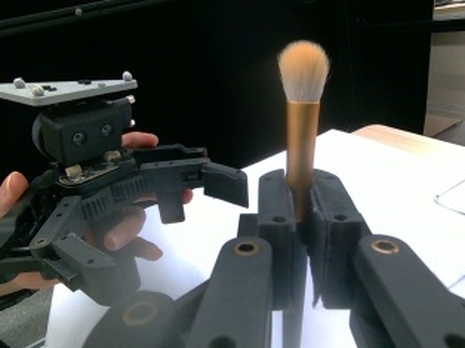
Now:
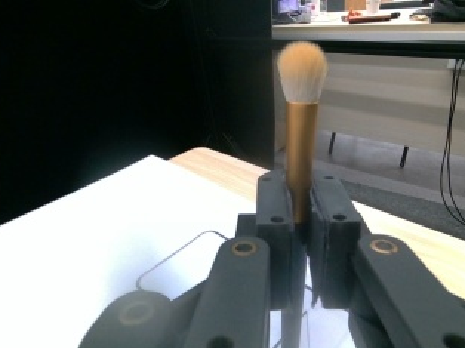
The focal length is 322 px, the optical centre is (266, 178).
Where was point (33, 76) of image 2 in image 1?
[209, 70]
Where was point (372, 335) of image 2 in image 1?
on the gripper
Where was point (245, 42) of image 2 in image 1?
[400, 27]
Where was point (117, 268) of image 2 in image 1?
hidden
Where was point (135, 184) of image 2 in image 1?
[326, 152]
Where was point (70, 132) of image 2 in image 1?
[231, 119]
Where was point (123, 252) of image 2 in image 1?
hidden
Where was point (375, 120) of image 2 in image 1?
out of view
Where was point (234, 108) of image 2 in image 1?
[379, 98]
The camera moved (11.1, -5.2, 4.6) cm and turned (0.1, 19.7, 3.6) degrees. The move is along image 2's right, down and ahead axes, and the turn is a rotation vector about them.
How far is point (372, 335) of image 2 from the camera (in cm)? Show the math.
Match in image 1: it moves with the camera, so can't triangulate
Depth by eye ~ 7.0 cm
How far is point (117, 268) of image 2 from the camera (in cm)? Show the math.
Match in image 1: hidden, so can't triangulate
Depth by eye ~ 34.2 cm
